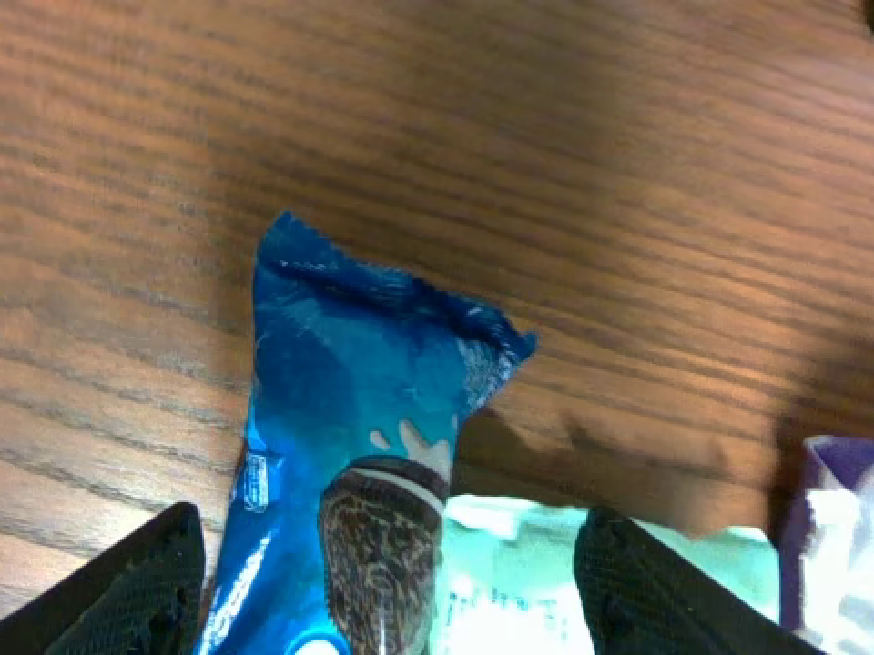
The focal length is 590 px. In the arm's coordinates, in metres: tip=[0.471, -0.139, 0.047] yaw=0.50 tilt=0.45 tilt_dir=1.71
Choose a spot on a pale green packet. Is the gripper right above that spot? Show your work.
Pale green packet: pixel (505, 584)
Spot straight below the gripper: (372, 516)
Error right in the picture ~ 0.028 m
Error up in the picture ~ -0.018 m
Picture right, in the arm's axes = (cos(yaw), sin(yaw)) = (cos(0.50), sin(0.50)) = (0.878, 0.479)
Picture up, in the arm's axes = (-sin(yaw), cos(yaw)) = (-0.479, 0.878)
Move = error right * picture right + error up * picture up = 0.028 * (0.878, 0.479) + (-0.018) * (-0.479, 0.878) = (0.033, -0.002) m
New position = tip + move = (0.471, -0.139) + (0.033, -0.002) = (0.504, -0.141) m
Distance to move = sqrt(0.033**2 + (-0.002)**2) = 0.033 m
Lined up (within 0.02 m)? 0.033 >= 0.02, so no
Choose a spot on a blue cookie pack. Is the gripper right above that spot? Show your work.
Blue cookie pack: pixel (388, 355)
Spot straight below the gripper: (372, 516)
Error right in the picture ~ 0.004 m
Error up in the picture ~ 0.028 m
Picture right, in the arm's axes = (cos(yaw), sin(yaw)) = (cos(0.50), sin(0.50)) = (0.878, 0.479)
Picture up, in the arm's axes = (-sin(yaw), cos(yaw)) = (-0.479, 0.878)
Move = error right * picture right + error up * picture up = 0.004 * (0.878, 0.479) + 0.028 * (-0.479, 0.878) = (-0.010, 0.027) m
New position = tip + move = (0.471, -0.139) + (-0.010, 0.027) = (0.461, -0.112) m
Distance to move = sqrt((-0.010)**2 + 0.027**2) = 0.029 m
Lined up (within 0.02 m)? 0.029 >= 0.02, so no
